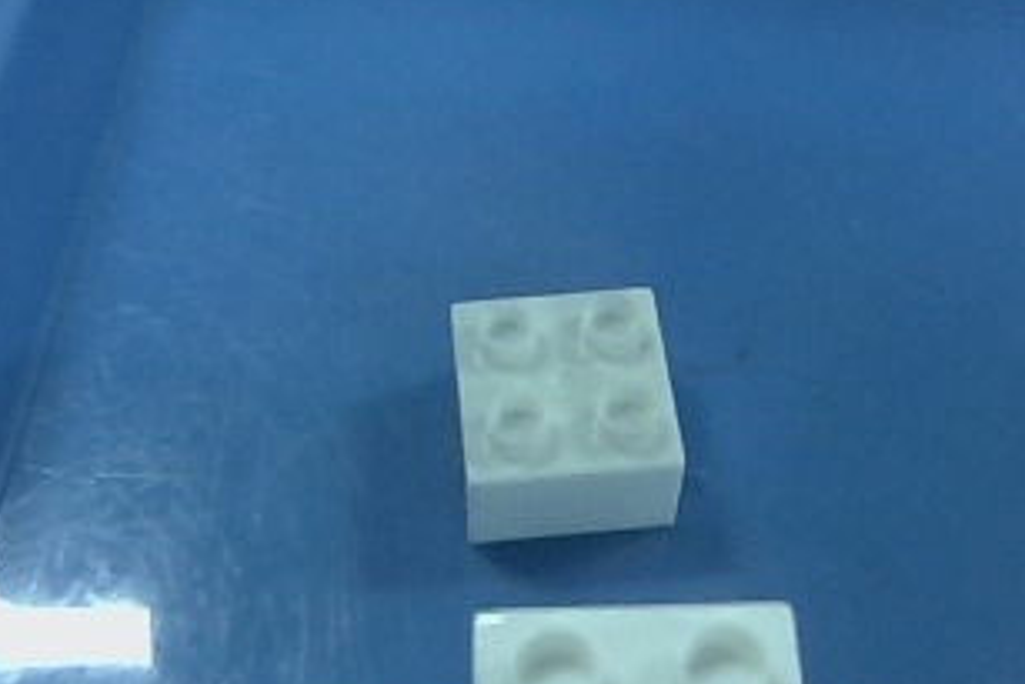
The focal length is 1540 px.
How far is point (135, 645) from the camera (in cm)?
22.6
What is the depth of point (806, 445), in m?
0.25
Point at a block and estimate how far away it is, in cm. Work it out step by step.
Location: (565, 395)
Endpoints: (559, 294), (579, 533)
Apparent span = sqrt((579 - 559)^2 + (533 - 294)^2) = 240 px
True span: about 3.7 cm
Depth = focal length * true span / apparent span = 1540 * 3.7 / 240 = 23.7 cm
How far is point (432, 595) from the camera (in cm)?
23.1
